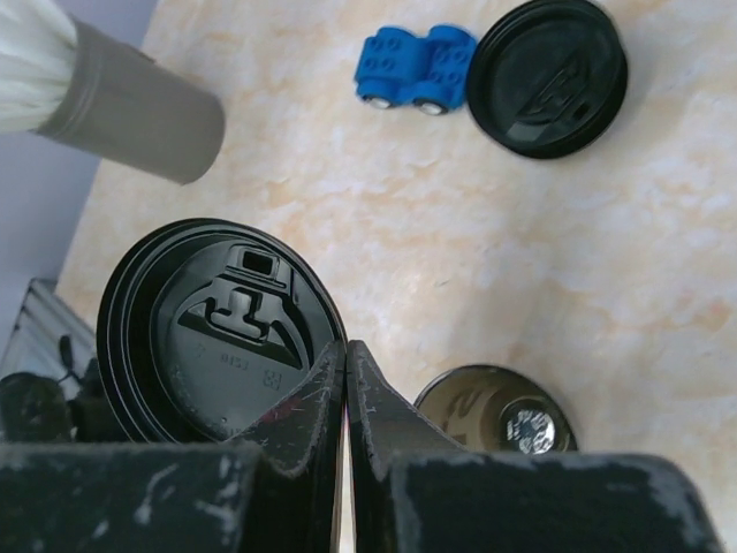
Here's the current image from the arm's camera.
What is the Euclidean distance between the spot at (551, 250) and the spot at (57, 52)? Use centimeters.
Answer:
41.0
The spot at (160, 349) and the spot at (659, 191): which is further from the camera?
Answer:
spot at (659, 191)
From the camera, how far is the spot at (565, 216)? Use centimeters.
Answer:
33.1
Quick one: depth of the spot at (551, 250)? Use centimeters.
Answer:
33.3
